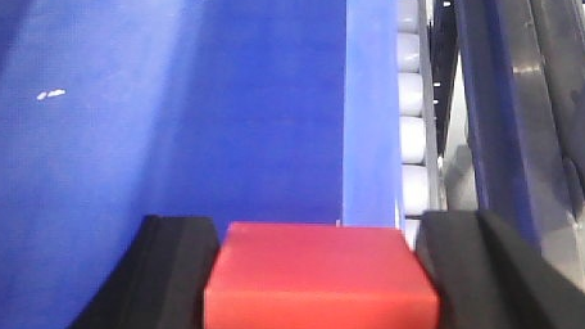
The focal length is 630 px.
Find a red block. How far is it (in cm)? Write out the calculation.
Position in the image: (318, 314)
Endpoints: (203, 318), (438, 318)
Apparent span = 438 - 203 = 235 px
Physical span ≈ 3.5 cm
Depth = focal length * physical span / apparent span = 630 * 3.5 / 235 = 9.4 cm
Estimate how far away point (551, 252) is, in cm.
33.5
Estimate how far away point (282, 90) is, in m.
0.430
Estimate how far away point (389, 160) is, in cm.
20.6
